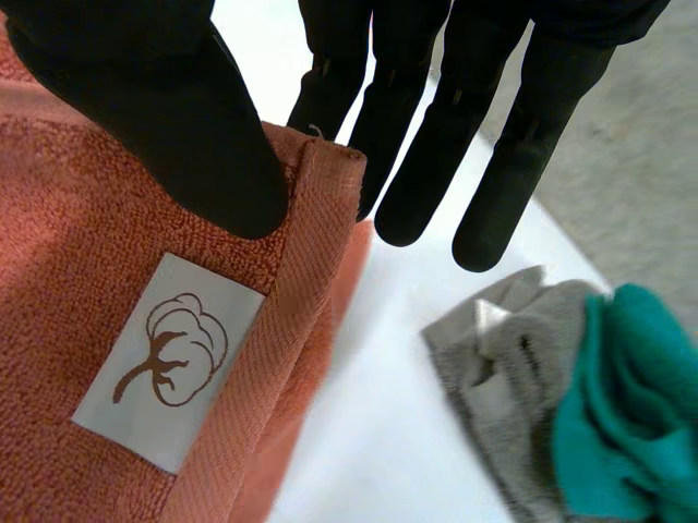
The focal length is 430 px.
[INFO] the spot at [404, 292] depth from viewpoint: 0.295 m.
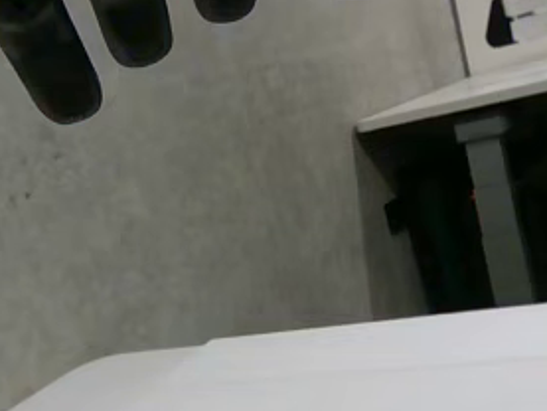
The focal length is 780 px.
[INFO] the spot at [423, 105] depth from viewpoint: 1.834 m.
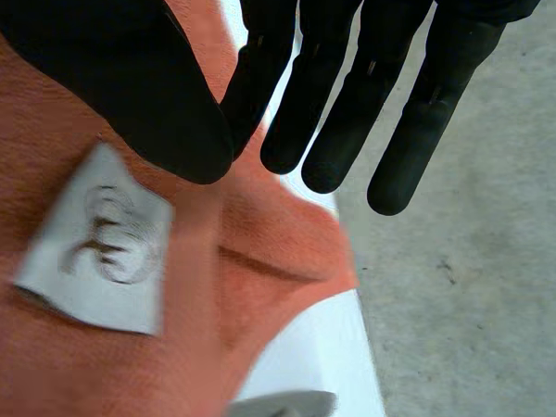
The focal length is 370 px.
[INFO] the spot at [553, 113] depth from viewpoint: 0.374 m.
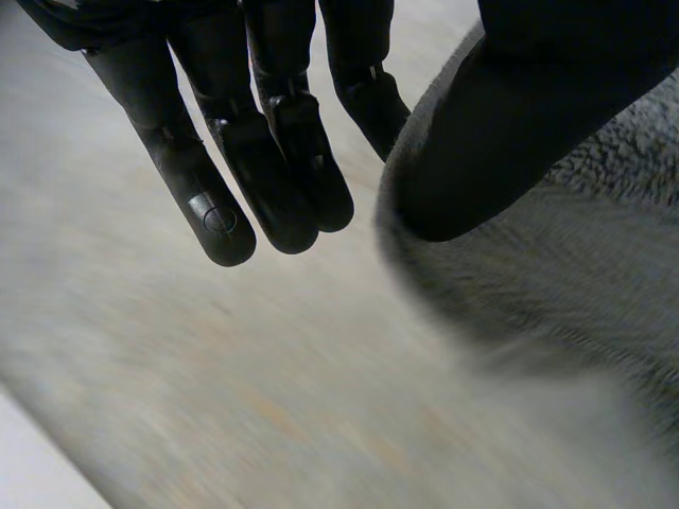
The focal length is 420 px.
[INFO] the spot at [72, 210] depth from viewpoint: 0.751 m.
